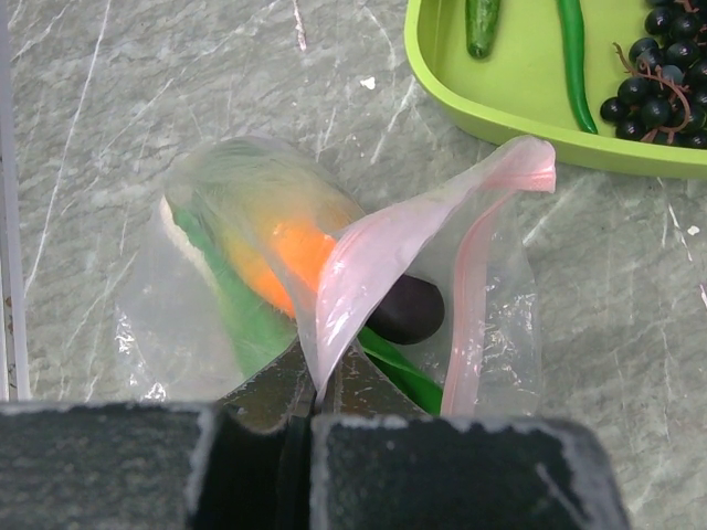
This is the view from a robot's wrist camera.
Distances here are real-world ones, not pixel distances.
| Euclidean the point at (190, 424)–the point at (650, 93) | 37.1 centimeters |
| the point at (503, 394) depth (from camera) | 31.6 centimeters |
| depth of the point at (135, 356) | 36.4 centimeters |
| extra depth of the point at (578, 49) over the point at (644, 494) | 4.9 centimeters |
| closer to viewer the point at (616, 125) vs the point at (190, 424) | the point at (190, 424) |
| range the point at (135, 356) to the point at (616, 125) | 39.5 centimeters |
